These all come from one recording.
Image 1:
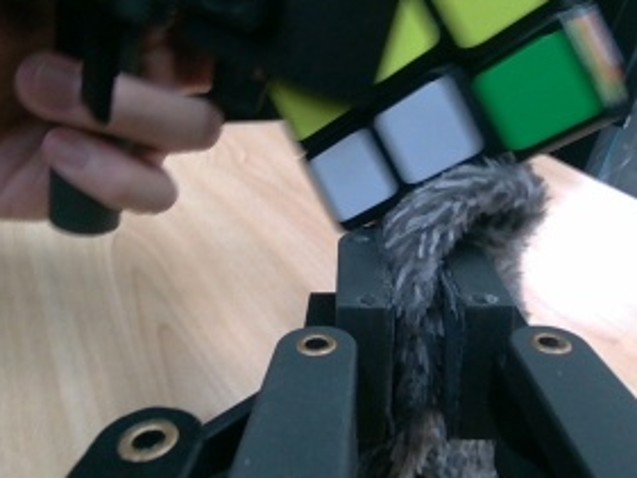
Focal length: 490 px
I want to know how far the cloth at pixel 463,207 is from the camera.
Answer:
Estimated at 79mm.
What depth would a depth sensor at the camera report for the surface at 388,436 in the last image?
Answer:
Roughly 83mm.
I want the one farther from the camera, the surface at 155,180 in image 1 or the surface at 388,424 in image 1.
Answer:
Looks like the surface at 155,180 in image 1.
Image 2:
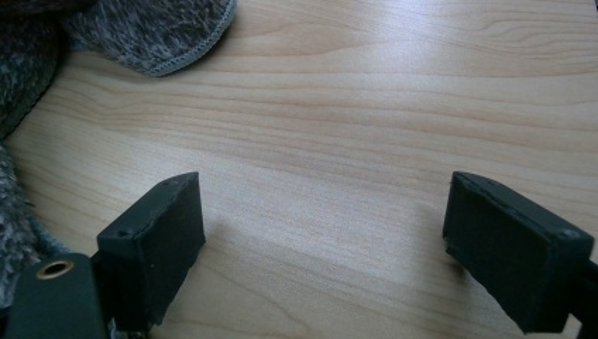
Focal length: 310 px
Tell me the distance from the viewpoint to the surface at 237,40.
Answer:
Approximately 153mm.
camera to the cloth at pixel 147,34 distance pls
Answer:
129mm, roughly.
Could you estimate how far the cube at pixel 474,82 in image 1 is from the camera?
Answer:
I'd estimate 79mm.
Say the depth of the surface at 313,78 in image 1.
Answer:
Somewhere near 86mm.
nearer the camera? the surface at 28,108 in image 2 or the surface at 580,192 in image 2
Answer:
The surface at 580,192 in image 2 is the nearer one.
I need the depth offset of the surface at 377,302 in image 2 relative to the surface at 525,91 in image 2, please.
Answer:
Looks like -39mm.
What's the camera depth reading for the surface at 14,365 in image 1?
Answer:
It's roughly 216mm from the lens.
